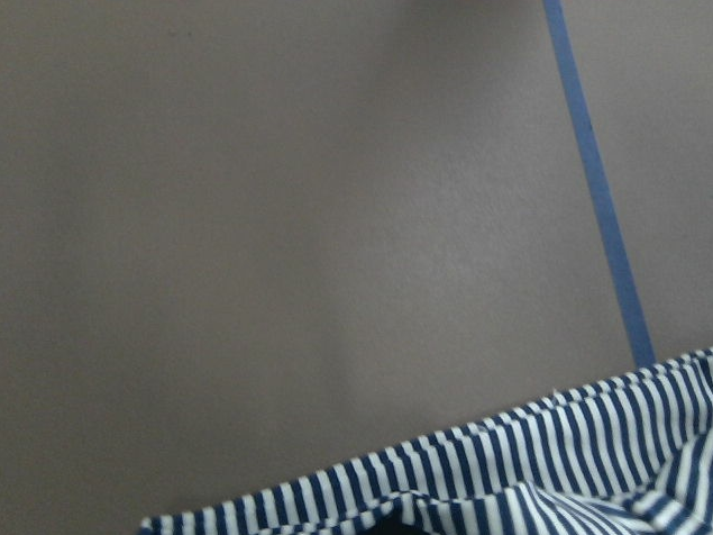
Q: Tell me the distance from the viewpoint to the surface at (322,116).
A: around 23.1 cm
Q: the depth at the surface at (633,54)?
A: around 27.3 cm
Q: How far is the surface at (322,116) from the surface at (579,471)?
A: around 17.6 cm
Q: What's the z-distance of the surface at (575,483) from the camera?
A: around 18.8 cm
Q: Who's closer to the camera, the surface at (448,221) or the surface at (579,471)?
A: the surface at (579,471)
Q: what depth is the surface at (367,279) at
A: around 20.6 cm
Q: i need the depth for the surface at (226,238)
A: around 20.4 cm
